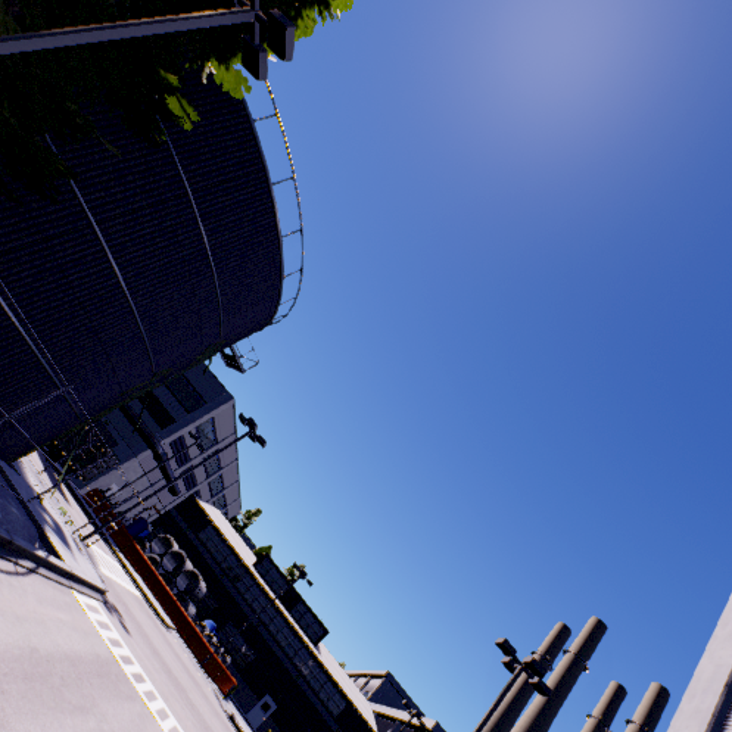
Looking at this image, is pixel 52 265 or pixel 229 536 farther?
pixel 229 536

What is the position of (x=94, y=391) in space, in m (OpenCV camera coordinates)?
(-10.01, 1.02, 18.00)

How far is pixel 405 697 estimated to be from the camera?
198 ft

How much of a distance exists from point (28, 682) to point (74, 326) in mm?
10655

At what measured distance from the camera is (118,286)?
15869 millimetres

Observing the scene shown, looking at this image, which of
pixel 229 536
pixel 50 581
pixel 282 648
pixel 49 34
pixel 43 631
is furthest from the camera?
pixel 229 536

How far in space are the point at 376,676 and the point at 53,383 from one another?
69.2 m

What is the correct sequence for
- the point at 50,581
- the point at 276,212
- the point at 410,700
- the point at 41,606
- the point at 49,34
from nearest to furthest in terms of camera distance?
1. the point at 49,34
2. the point at 41,606
3. the point at 50,581
4. the point at 276,212
5. the point at 410,700

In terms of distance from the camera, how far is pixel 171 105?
13.5 m

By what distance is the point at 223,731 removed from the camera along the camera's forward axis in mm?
24373

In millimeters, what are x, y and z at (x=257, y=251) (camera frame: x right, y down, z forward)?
(-4200, -4390, 18968)

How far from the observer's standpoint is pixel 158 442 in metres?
42.4

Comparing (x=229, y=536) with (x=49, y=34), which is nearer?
(x=49, y=34)

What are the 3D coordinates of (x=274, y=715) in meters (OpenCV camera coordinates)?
(-8.58, 33.12, 42.90)

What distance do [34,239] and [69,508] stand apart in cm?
2132

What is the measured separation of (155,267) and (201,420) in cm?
3179

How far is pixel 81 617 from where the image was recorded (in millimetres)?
13900

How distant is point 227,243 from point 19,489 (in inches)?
446

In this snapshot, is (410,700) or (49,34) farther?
(410,700)

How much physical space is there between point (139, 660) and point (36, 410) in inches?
386

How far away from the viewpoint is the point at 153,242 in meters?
16.0

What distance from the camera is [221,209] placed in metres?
17.2

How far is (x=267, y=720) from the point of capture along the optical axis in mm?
42566
